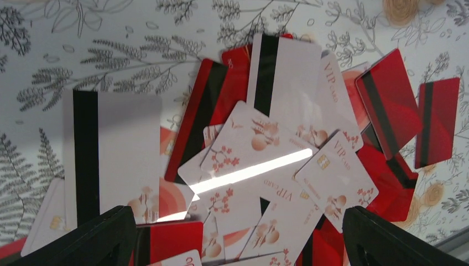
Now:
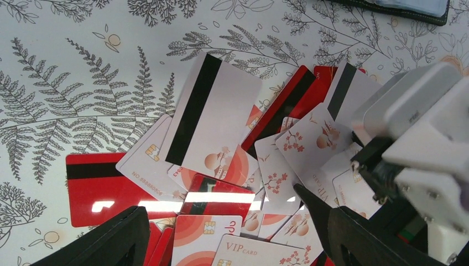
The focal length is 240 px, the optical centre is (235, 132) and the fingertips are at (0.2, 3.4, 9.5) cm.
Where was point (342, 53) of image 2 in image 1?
[253, 23]
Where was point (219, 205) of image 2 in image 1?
[165, 248]
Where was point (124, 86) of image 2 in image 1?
out of view
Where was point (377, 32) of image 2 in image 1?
out of view
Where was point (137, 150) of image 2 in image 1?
[39, 228]
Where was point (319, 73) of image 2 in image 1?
[231, 60]
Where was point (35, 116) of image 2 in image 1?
out of view
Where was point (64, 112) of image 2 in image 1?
out of view
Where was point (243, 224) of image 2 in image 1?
[202, 255]
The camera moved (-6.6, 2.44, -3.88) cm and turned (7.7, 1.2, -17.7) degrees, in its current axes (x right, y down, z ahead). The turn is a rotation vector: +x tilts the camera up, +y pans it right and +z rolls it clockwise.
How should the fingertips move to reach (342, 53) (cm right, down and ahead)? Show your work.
Match in image 1: (253, 23)
Lens distortion: small
Without the rotation = (253, 23) rotated by (-7.7, -1.2, 17.7) degrees = (273, 69)
Parallax in x = 273 - 342 = -69 px
Pixels from centre = 273 - 235 = 38 px
Depth = (focal length * move right - pixels from centre * move ahead) / parallax = (240 * (-6.6) - 38 * (-3.88)) / (-69) = (-1584 - (-147.44)) / (-69) = -1436.56 / (-69) = 20.8 cm
Right of the camera = (x - centre x) * depth / focal length = (342 - 235) * 20.8 / 240 = 9.3 cm
Down from the camera = (y - centre y) * depth / focal length = (53 - 132) * 20.8 / 240 = -6.8 cm
From the fingertips = (right, down, depth) - fingertips = (9.3, -6.8, 20.8) - (0.2, 3.4, 9.5) = (9.1, -10.2, 11.3) cm
Would the fingertips close on that exact spot? no
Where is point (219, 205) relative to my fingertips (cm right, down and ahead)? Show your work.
Match in image 1: (165, 248)
Lens distortion: small
Without the rotation = (165, 248) rotated by (-7.7, -1.2, 17.7) degrees = (114, 261)
Parallax in x = 114 - 219 = -105 px
Pixels from centre = 114 - 235 = -121 px
Depth = (focal length * move right - pixels from centre * move ahead) / parallax = (240 * (-6.6) - (-121) * (-3.88)) / (-105) = (-1584 - 469.48) / (-105) = -2053.48 / (-105) = 19.6 cm
Right of the camera = (x - centre x) * depth / focal length = (219 - 235) * 19.6 / 240 = -1.3 cm
Down from the camera = (y - centre y) * depth / focal length = (205 - 132) * 19.6 / 240 = 6.0 cm
From the fingertips = (right, down, depth) - fingertips = (-1.3, 6.0, 19.6) - (0.2, 3.4, 9.5) = (-1.5, 2.6, 10.1) cm
Would the fingertips close on that exact spot? no
